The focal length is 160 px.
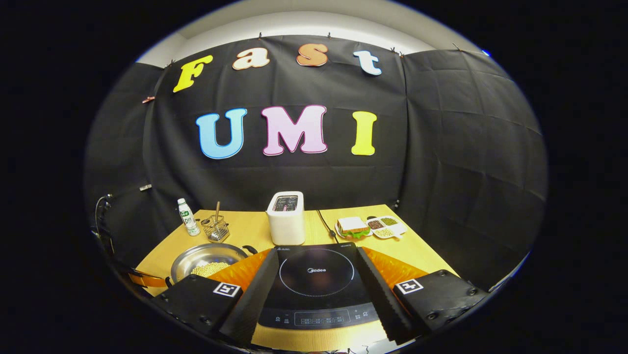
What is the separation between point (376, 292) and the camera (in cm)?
7.8

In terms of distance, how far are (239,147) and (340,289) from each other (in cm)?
89.6

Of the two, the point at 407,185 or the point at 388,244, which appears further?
the point at 407,185

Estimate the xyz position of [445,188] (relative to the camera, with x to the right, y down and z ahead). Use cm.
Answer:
(82.1, 5.1, 72.6)

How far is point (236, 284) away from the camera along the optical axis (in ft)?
0.245

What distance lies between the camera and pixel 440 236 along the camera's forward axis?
74.1cm

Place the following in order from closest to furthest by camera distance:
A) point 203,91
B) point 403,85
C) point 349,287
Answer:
1. point 349,287
2. point 203,91
3. point 403,85

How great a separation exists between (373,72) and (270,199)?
119.0 centimetres

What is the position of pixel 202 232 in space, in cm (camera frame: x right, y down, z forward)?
(-55.1, 28.3, 58.4)

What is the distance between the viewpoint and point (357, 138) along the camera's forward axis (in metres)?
0.915

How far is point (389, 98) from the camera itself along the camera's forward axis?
2.754 feet

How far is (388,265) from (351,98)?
991 millimetres

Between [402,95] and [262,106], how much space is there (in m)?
0.959

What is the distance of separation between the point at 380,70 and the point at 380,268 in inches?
48.49

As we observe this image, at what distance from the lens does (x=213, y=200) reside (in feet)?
2.810

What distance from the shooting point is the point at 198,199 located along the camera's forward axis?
2.691ft

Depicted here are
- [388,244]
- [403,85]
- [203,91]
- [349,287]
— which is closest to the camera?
[349,287]

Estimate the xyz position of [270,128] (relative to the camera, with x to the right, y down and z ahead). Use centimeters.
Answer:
(-25.6, -34.1, 82.4)

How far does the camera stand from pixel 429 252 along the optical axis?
1.361ft

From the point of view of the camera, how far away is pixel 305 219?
0.748 m

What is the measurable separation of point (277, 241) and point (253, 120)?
28.64 inches

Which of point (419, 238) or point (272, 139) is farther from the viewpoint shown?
point (272, 139)

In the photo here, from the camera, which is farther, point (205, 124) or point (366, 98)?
point (366, 98)
